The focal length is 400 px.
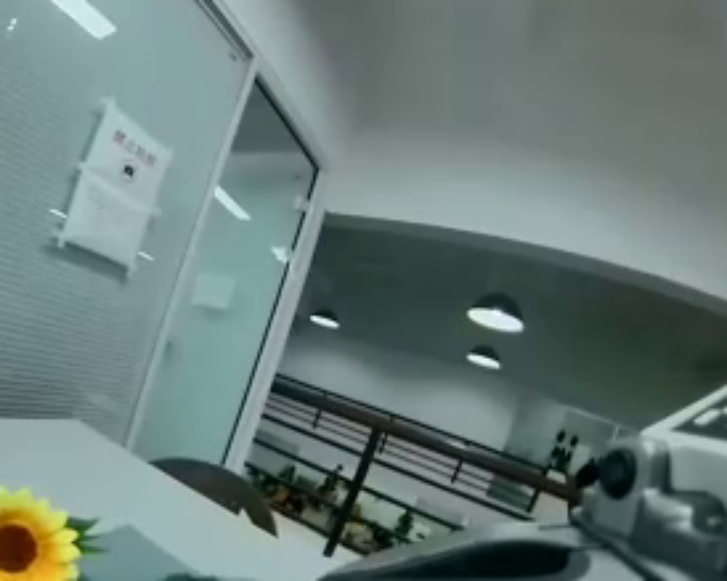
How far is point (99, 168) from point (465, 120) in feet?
7.344

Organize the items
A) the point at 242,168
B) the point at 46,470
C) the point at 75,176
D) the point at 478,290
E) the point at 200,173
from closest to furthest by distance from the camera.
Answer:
the point at 46,470 < the point at 75,176 < the point at 200,173 < the point at 242,168 < the point at 478,290

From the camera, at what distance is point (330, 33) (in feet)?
7.867

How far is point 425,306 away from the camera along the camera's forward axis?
15.990ft

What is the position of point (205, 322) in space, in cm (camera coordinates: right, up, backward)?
(-73.4, -13.7, -180.6)

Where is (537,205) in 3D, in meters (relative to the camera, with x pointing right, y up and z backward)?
(0.971, 0.478, -2.382)

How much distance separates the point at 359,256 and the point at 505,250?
2414 mm

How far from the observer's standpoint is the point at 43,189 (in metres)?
0.895

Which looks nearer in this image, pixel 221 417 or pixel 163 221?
pixel 163 221

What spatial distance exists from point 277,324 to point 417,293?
2.737 meters

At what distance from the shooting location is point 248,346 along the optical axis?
2.197 m

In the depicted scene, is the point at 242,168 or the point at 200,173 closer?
the point at 200,173

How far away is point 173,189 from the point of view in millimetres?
1408

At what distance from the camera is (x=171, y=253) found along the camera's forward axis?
1.444m

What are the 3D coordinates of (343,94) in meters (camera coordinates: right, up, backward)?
(-0.067, 1.280, -2.665)

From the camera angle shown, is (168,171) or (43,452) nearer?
(43,452)

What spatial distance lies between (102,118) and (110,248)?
42.6cm

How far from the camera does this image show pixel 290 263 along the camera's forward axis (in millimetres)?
2470

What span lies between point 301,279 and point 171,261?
1.152 meters

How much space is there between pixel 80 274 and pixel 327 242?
11.753 feet

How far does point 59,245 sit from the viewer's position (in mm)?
965

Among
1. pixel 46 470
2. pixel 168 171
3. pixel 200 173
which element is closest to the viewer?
pixel 46 470

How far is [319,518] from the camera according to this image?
7.974ft
